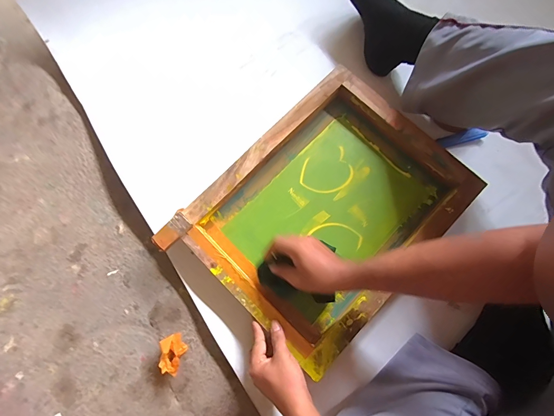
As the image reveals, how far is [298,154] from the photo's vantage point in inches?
25.51

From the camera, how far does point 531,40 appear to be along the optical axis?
44.1cm

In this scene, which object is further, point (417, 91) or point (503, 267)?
point (417, 91)

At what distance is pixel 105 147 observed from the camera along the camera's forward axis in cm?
66.2

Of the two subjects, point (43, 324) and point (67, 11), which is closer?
point (43, 324)

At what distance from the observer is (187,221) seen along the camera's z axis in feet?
1.893

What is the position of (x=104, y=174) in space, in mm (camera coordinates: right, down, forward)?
(-353, -69, 655)

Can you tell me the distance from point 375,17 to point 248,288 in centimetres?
57.8

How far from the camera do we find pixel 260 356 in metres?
0.515

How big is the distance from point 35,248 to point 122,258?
0.574ft

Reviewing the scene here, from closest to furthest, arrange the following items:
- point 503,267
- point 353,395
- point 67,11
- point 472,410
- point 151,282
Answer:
1. point 503,267
2. point 472,410
3. point 353,395
4. point 151,282
5. point 67,11

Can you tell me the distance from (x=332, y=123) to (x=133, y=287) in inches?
20.11

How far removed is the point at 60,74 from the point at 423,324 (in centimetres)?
91.3

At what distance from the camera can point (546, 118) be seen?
443 mm

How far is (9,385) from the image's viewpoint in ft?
1.876

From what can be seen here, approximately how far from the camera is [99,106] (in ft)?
2.319

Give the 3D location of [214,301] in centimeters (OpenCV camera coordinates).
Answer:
(-11.5, 17.2, 58.6)

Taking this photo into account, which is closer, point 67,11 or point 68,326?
point 68,326

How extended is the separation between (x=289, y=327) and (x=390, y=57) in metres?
0.556

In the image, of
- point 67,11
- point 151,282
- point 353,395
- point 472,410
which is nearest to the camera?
point 472,410

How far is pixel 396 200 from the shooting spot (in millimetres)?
633

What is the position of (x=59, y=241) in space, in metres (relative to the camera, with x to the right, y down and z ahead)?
(-0.433, 0.067, 0.638)

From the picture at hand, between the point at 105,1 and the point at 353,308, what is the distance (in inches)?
33.16
